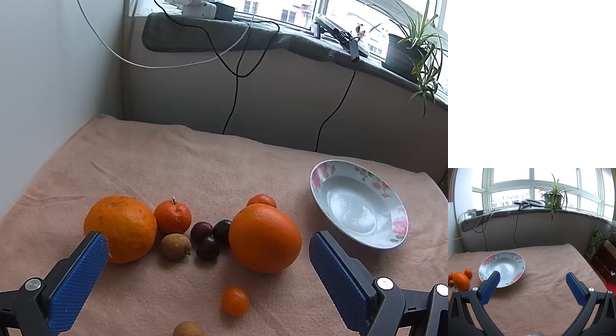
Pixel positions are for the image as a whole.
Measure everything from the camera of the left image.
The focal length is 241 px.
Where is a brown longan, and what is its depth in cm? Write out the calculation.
Position in the image: (175, 246)
Endpoints: (160, 243), (190, 250)
Span in pixels = sqrt((190 - 160)**2 + (250 - 243)**2) = 31 px
Physical span ~ 3.0 cm
Distance from the camera = focal length * physical span / span in pixels = 241 * 3.0 / 31 = 23.3 cm
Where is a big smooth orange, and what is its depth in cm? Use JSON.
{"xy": [264, 238], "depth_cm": 20.1}
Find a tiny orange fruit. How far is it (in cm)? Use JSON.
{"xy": [235, 300], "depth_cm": 18.1}
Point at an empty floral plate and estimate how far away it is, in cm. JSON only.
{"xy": [359, 203], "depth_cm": 32.2}
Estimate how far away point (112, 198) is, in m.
0.22
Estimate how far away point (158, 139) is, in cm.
39.2
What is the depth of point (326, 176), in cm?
34.2
